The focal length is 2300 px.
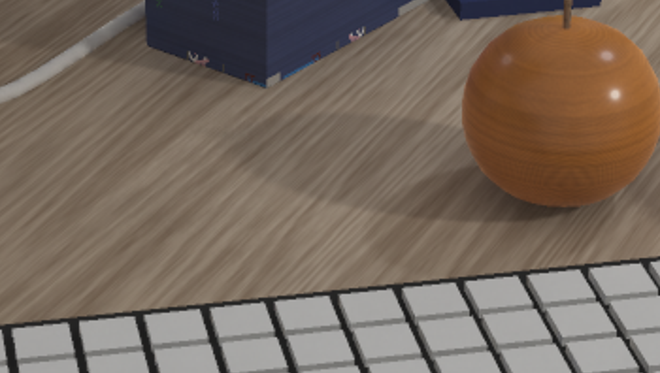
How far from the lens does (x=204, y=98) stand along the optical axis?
82.1cm

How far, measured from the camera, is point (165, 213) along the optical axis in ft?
2.450

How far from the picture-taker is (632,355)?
649mm

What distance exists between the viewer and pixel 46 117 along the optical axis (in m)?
0.807
